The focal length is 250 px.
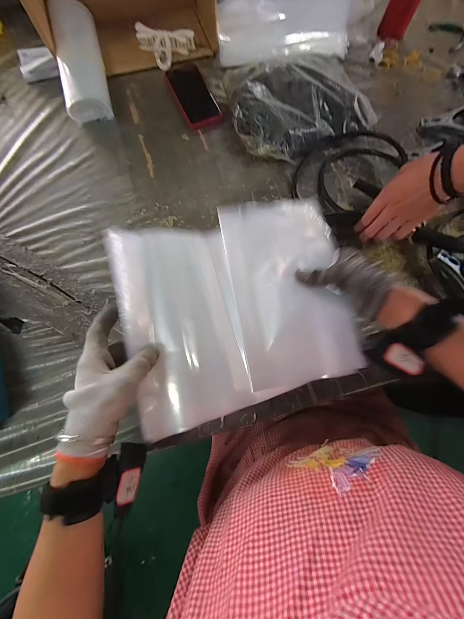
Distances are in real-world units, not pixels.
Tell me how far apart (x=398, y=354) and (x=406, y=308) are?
5.2 centimetres

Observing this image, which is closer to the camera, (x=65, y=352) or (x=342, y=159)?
(x=65, y=352)

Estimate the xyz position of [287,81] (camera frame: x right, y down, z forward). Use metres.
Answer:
(0.108, -0.444, 0.492)

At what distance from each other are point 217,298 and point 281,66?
0.477 metres

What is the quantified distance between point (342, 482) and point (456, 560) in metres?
0.082

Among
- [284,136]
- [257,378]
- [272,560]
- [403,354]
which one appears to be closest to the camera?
[272,560]

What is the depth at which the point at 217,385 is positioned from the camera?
0.343 metres

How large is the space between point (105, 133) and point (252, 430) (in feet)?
2.155

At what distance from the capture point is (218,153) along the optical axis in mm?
510

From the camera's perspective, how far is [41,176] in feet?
1.590

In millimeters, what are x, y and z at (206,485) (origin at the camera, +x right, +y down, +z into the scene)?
(-43, 303, 434)

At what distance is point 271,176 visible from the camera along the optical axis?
495 millimetres

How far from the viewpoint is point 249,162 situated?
50.6cm

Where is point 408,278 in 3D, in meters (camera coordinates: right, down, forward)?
(0.311, -0.054, 0.443)

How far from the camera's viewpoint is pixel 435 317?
273 mm

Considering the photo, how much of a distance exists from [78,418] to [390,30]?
3.287 ft

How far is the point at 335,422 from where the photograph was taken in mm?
402

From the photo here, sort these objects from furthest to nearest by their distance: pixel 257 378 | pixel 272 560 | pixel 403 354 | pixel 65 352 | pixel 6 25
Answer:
1. pixel 6 25
2. pixel 65 352
3. pixel 257 378
4. pixel 403 354
5. pixel 272 560

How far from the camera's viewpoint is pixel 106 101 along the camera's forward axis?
513 mm

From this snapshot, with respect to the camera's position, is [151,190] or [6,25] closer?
[151,190]

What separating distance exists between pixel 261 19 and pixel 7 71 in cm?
59.4

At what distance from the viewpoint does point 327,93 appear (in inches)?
18.67
